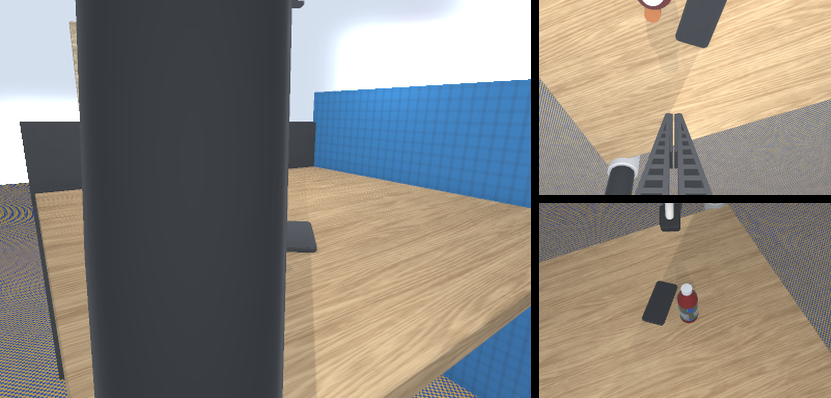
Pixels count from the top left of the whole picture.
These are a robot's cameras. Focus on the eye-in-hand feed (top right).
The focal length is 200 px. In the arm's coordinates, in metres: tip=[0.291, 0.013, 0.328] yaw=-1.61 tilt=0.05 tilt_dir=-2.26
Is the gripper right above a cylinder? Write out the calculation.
Cylinder: at (652, 15)
Going straight down, the gripper lands at: (667, 23)
Offset right in the picture ≈ -0.028 m
Offset up in the picture ≈ 0.021 m
Picture right, in the arm's axes = (cos(yaw), sin(yaw)) = (cos(-1.61), sin(-1.61)) = (-0.039, -0.999)
Picture up, in the arm's axes = (-sin(yaw), cos(yaw)) = (0.999, -0.039)
Move = offset right × picture right + offset up × picture up = -0.028 × (-0.039, -0.999) + 0.021 × (0.999, -0.039) = (0.022, 0.027) m
Goal = tip + move = (0.291, 0.013) + (0.022, 0.027) = (0.313, 0.040) m
Distance to move = √(0.022² + 0.027²) = 0.035 m
Lined up (within 0.02 m)? 0.035 ≥ 0.02, so no
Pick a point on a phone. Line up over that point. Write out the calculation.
Phone: at (704, 5)
Going straight down, the gripper lands at: (667, 23)
Offset right in the picture ≈ 0.074 m
Offset up in the picture ≈ 0.036 m
Picture right, in the arm's axes = (cos(yaw), sin(yaw)) = (cos(-1.61), sin(-1.61)) = (-0.039, -0.999)
Picture up, in the arm's axes = (-sin(yaw), cos(yaw)) = (0.999, -0.039)
Move = offset right × picture right + offset up × picture up = 0.074 × (-0.039, -0.999) + 0.036 × (0.999, -0.039) = (0.033, -0.075) m
Goal = tip + move = (0.291, 0.013) + (0.033, -0.075) = (0.324, -0.062) m
Distance to move = √(0.033² + (-0.075)²) = 0.082 m
Lined up to begin with (within 0.02 m)? 0.082 ≥ 0.02, so no
